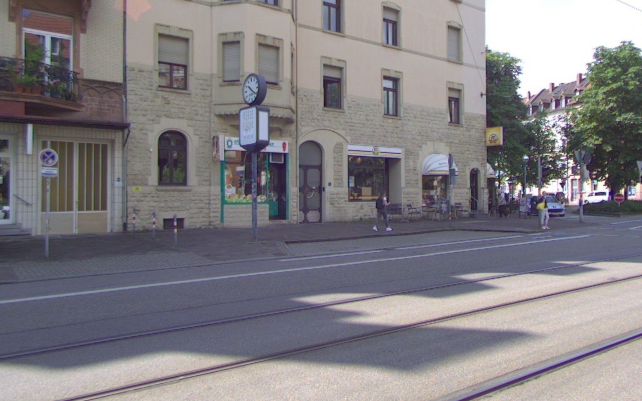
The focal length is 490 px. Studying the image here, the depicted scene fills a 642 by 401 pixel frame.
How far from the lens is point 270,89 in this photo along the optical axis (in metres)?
19.5

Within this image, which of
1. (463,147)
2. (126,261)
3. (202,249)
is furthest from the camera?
(463,147)

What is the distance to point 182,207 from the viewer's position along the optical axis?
1845cm

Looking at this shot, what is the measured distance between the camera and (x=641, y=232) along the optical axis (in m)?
18.4

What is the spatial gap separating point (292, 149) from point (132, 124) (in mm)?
6913

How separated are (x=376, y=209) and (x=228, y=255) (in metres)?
8.74

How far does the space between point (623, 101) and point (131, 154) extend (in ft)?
127

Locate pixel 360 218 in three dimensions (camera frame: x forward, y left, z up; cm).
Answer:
(2322, -183, -78)

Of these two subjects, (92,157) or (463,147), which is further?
(463,147)

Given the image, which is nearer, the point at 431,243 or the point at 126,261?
the point at 126,261

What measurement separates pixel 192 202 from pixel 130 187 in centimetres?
240

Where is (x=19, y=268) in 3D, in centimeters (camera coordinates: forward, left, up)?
(1015, 633, -136)

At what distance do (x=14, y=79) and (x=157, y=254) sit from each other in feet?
24.0

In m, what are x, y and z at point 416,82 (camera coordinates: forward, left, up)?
(26.33, -5.12, 6.09)

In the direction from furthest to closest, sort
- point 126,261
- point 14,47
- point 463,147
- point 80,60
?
point 463,147 > point 80,60 > point 14,47 > point 126,261

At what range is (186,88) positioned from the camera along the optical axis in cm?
1845

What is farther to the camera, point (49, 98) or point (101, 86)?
point (101, 86)

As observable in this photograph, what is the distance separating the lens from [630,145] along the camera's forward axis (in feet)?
137

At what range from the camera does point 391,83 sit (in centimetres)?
2572

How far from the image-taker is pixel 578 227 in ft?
71.4

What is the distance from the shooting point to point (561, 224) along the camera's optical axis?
23.5 meters

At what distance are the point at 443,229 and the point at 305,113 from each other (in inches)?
300

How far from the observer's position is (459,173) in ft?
93.6
